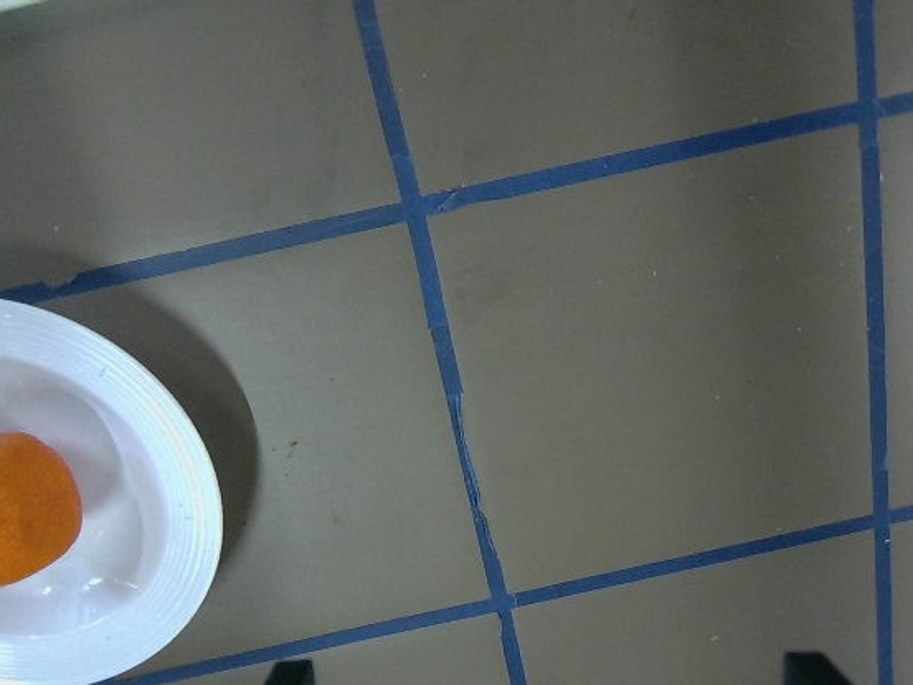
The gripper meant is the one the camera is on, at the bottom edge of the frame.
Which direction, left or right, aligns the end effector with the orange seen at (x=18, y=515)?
Easy: left.
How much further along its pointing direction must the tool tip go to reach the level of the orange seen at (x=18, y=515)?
The orange seen at (x=18, y=515) is 19 centimetres ahead.
